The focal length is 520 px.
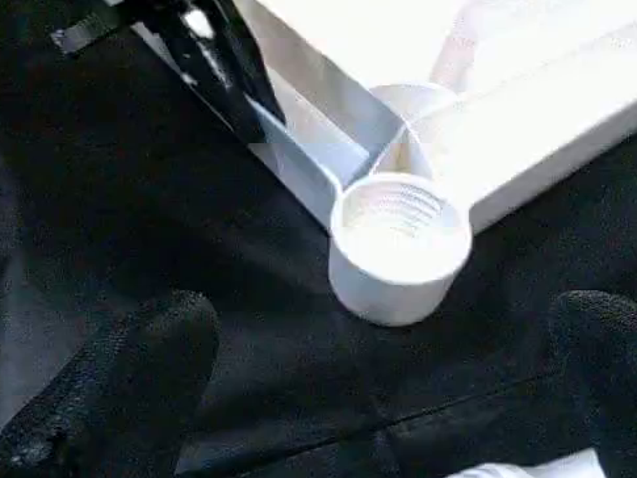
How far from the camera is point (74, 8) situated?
13.18 inches

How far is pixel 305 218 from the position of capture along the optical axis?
0.246 metres

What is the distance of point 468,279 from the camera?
0.232m

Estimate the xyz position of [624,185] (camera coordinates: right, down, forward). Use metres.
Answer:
(0.176, -0.031, 0.285)

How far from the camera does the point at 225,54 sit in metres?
0.258

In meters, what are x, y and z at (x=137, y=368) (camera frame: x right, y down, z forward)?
(-0.024, 0.018, 0.069)

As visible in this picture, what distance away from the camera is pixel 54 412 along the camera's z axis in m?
0.061

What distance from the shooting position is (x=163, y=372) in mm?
74

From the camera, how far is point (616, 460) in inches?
2.91

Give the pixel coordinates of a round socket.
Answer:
(399, 235)

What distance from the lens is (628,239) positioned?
0.257 m
